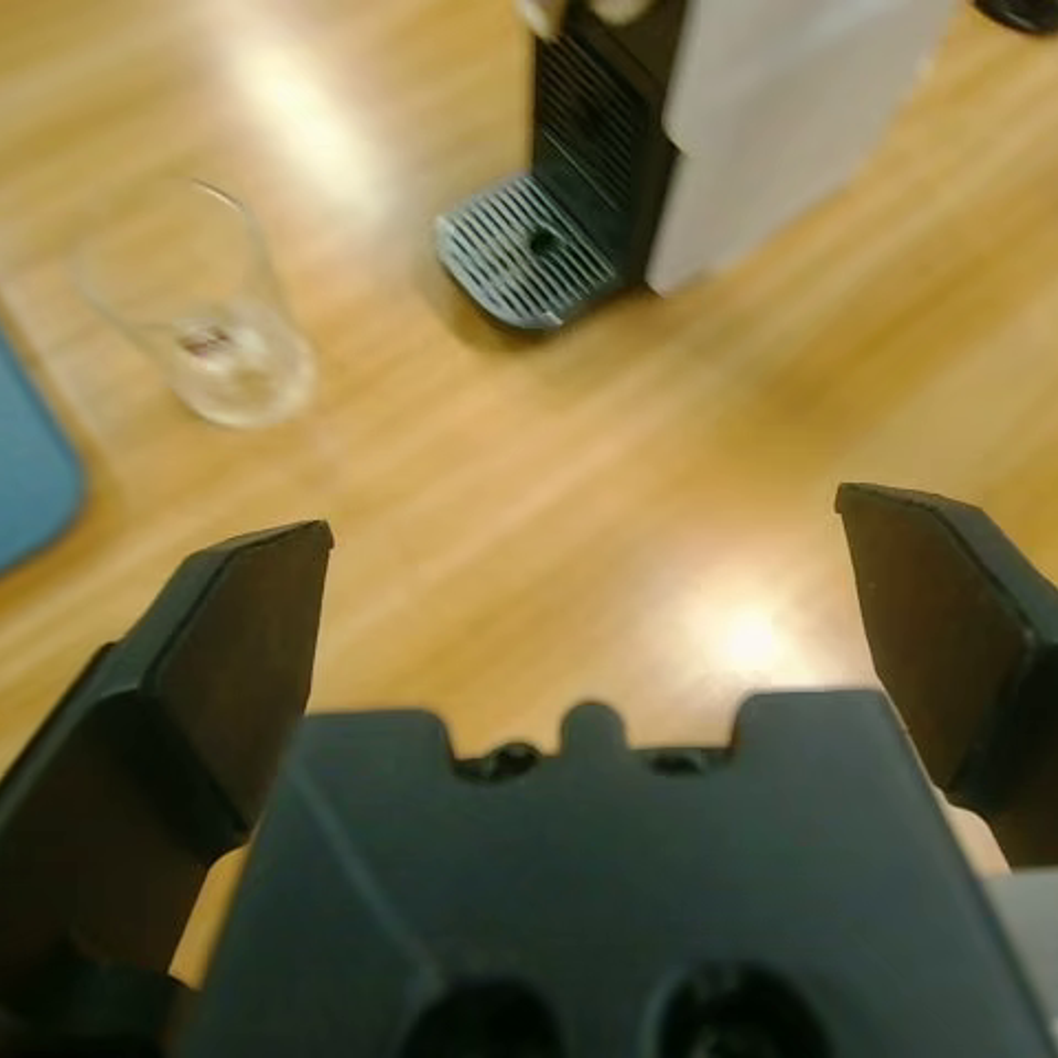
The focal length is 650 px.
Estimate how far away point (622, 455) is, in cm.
35.0
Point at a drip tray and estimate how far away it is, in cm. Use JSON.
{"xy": [512, 247], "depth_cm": 34.6}
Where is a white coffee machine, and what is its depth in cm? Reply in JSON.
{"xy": [695, 122], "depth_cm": 26.3}
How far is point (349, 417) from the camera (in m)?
0.337
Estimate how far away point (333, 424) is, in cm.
33.5
